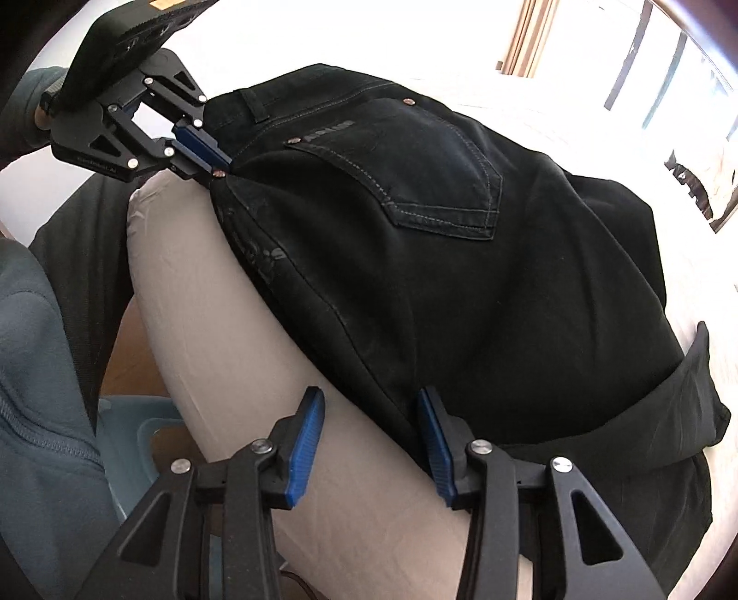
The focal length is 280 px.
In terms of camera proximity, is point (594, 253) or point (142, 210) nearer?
point (594, 253)

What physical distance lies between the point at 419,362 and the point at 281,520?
10.2 centimetres

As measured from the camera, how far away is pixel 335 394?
0.128 meters

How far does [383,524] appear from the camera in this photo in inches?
4.17

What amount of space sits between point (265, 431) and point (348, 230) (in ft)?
0.355

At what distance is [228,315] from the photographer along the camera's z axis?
0.468ft

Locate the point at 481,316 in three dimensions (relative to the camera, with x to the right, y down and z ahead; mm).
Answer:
(56, 0, 135)

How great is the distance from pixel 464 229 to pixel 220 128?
0.223 m

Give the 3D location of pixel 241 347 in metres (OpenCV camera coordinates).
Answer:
(-0.066, 0.016, 0.136)

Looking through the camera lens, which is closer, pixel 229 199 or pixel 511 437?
pixel 511 437

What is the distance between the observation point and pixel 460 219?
150 millimetres

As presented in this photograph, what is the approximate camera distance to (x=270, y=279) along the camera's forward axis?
0.137 m

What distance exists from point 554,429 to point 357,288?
0.126 meters

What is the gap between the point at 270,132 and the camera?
0.187 metres

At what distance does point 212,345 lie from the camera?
0.449 ft

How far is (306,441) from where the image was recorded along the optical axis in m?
0.085

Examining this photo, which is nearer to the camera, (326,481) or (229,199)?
(326,481)
